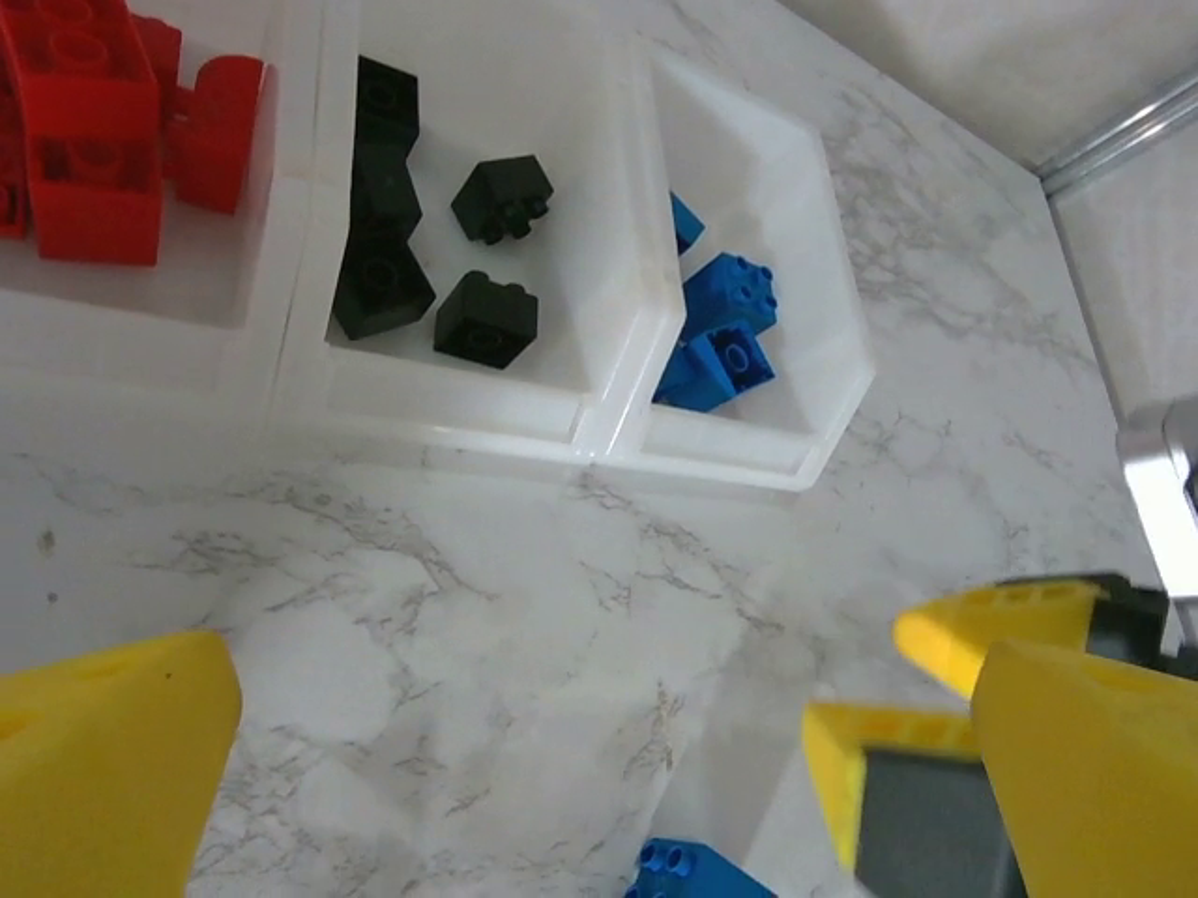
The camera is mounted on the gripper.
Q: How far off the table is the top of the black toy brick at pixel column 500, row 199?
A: 3.5 centimetres
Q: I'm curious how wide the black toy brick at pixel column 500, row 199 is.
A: 4.3 centimetres
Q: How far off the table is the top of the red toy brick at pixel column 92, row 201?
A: 4.9 centimetres
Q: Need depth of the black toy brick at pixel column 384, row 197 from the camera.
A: 27.2 centimetres
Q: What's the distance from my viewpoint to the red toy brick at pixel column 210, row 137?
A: 24.5 centimetres
